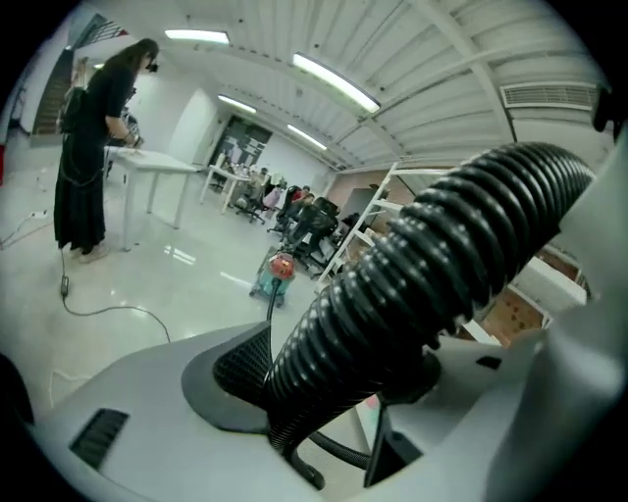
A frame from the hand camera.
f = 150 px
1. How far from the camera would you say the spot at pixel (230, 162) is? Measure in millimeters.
Roughly 2363 mm
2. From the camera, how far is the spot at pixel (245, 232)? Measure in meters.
Roughly 2.480 m
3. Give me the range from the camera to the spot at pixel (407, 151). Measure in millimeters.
Roughly 2316 mm
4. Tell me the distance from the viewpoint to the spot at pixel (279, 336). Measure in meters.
Roughly 1.135 m
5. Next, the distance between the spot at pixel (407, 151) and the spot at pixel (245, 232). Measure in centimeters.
Roughly 346.3 cm
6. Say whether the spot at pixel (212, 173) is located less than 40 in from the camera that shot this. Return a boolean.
False
